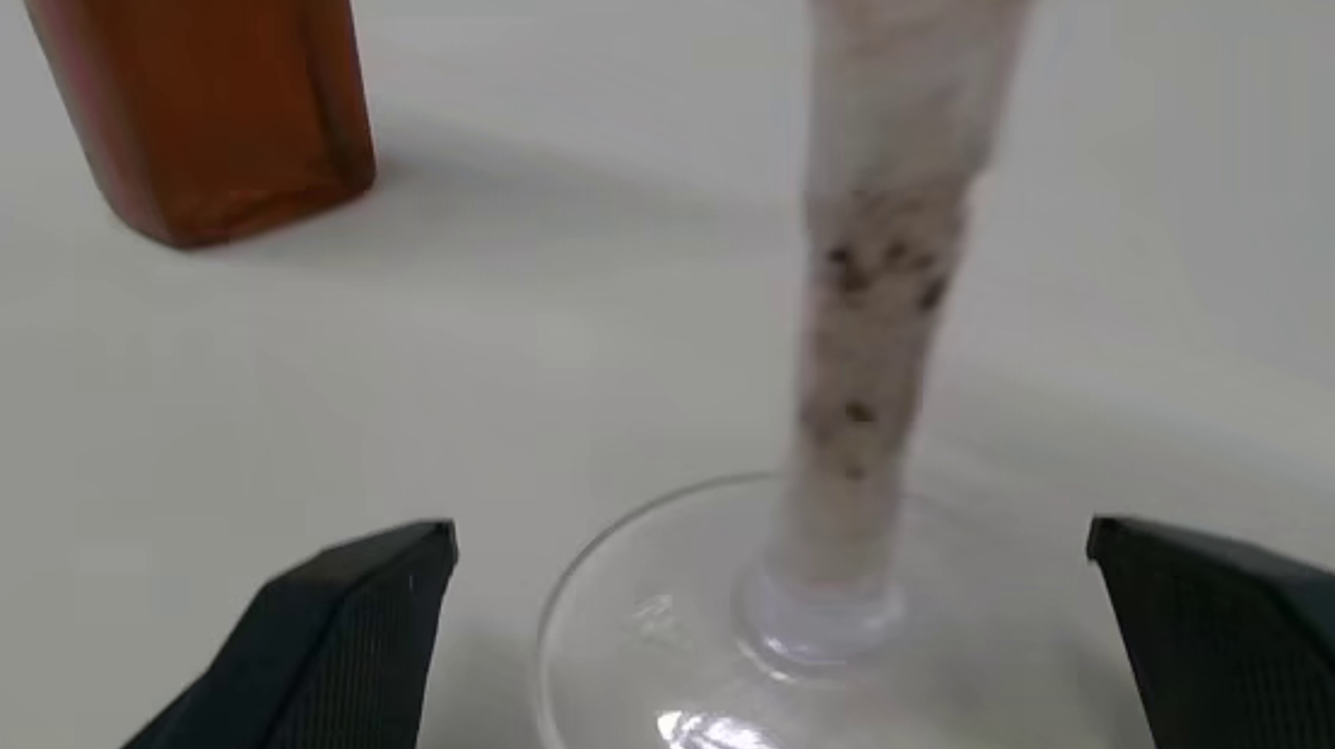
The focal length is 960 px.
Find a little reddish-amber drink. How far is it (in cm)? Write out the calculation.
Location: (198, 63)
Edge pixels: (50, 71), (352, 23)
Apparent size = √((352 − 50)² + (71 − 23)²) = 306 px
Actual size ≈ 6.1 cm
Distance = focal length × actual size ÷ apparent size = 960 × 6.1 ÷ 306 = 19.1 cm
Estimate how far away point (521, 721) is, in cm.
11.2
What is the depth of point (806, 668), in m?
0.117
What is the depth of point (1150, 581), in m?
0.090
